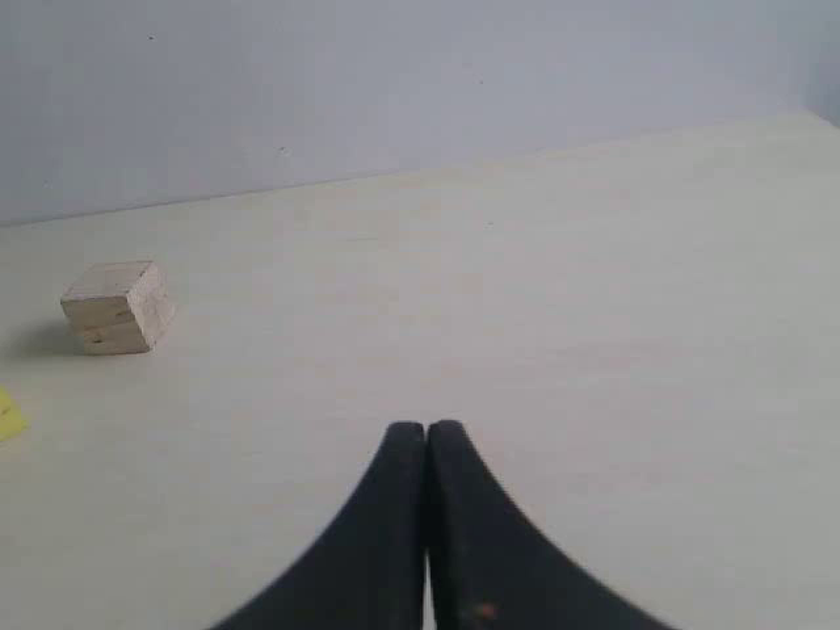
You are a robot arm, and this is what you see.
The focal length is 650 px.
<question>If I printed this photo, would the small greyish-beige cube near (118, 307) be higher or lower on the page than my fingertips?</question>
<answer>higher</answer>
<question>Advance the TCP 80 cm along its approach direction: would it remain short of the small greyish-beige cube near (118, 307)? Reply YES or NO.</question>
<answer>NO</answer>
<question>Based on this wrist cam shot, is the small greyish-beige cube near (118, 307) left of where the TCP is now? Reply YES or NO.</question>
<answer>YES</answer>
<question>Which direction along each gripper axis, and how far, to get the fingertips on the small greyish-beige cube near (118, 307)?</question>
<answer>left by 20.2 cm, down by 9.3 cm, forward by 31.5 cm</answer>
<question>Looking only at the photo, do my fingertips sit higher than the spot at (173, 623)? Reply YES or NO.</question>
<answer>YES</answer>
